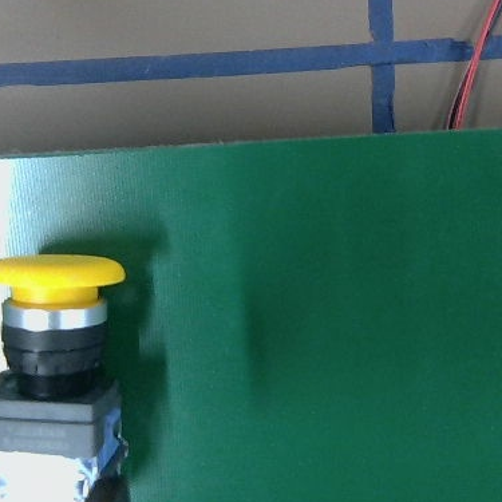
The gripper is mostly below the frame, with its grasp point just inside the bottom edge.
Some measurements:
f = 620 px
1. Lateral offset direction of the yellow button at (x=50, y=344) relative to the TCP: left or right?
Left, judging by the image.
2. Along the approach vector, what's the offset from the TCP to the yellow button at (x=50, y=344)? Report lengths in cm.
About 2.2 cm, forward only.
3. Up or down relative to the camera picture to get the arm pointing at the yellow button at (x=50, y=344)?
Go up.
